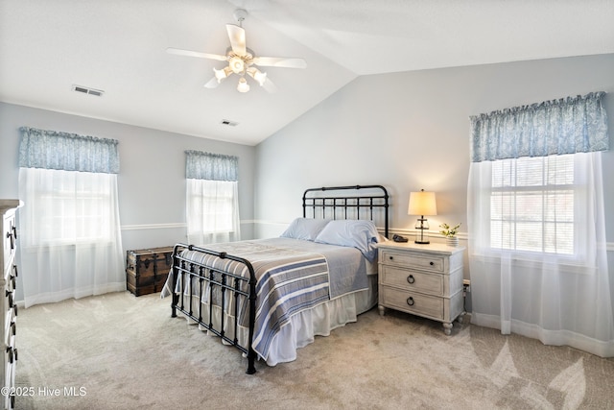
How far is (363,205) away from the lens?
168 inches

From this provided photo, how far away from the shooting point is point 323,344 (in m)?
2.69

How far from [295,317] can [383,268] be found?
128 centimetres

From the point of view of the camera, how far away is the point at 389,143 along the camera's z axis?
13.1 feet

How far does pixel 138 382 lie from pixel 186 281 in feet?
3.93

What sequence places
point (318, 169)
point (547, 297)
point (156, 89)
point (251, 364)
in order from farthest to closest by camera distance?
point (318, 169) → point (156, 89) → point (547, 297) → point (251, 364)

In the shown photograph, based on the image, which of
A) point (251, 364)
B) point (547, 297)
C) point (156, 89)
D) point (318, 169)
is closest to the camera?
point (251, 364)

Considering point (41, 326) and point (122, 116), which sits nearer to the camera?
point (41, 326)

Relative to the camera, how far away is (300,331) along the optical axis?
2.67 metres

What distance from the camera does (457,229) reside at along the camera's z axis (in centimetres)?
333

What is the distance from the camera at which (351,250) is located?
11.0 feet

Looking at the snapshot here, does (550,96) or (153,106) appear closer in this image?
(550,96)

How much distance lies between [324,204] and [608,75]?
3.41 metres

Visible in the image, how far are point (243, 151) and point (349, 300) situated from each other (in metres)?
3.89

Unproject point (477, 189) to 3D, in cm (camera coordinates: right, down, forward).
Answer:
(183, -16, 311)

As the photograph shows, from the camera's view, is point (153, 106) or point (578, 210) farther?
point (153, 106)

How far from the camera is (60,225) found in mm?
3902

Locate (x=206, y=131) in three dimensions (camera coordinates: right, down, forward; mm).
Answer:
(-1762, -1299, 5094)

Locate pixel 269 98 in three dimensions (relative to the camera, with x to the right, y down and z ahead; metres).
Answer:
(-0.57, -1.61, 4.37)

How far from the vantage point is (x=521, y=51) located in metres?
2.71

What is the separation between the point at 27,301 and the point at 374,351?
4.24 meters

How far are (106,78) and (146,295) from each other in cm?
287

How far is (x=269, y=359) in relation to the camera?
2.27 metres
